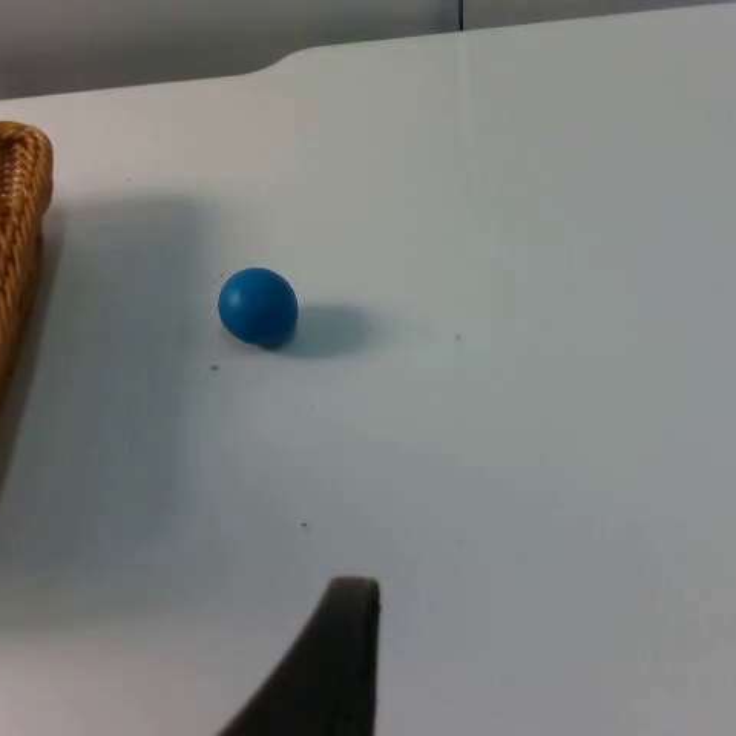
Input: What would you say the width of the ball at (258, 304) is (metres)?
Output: 0.042
